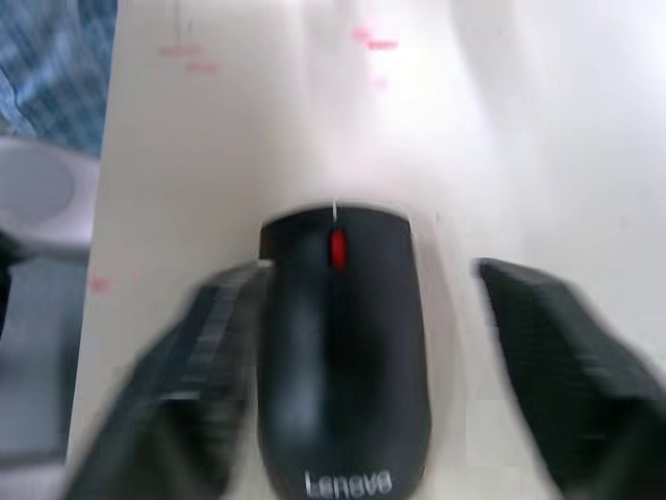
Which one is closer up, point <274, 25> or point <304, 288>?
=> point <304, 288>
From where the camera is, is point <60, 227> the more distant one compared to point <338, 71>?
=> yes
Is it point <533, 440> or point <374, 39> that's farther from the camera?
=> point <374, 39>
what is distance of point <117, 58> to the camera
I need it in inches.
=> 7.5 inches
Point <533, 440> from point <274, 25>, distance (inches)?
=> 7.8 inches
